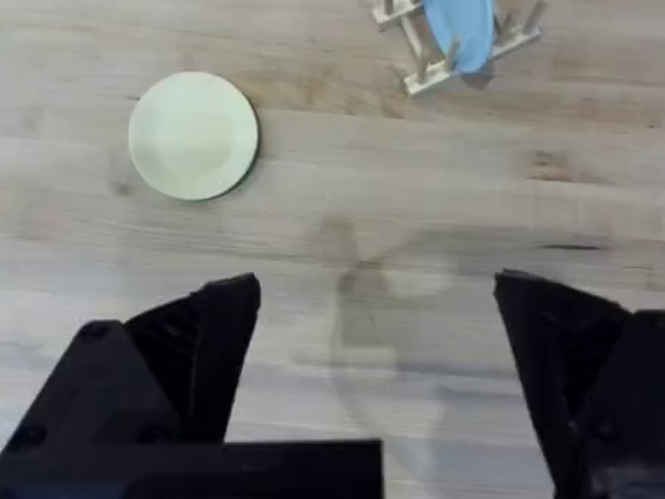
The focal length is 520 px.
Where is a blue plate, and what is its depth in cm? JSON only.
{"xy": [467, 20], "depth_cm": 39.8}
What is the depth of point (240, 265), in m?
0.46
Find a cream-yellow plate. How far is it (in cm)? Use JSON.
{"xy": [192, 129], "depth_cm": 46.4}
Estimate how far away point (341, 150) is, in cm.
46.6
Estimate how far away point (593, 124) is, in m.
0.47
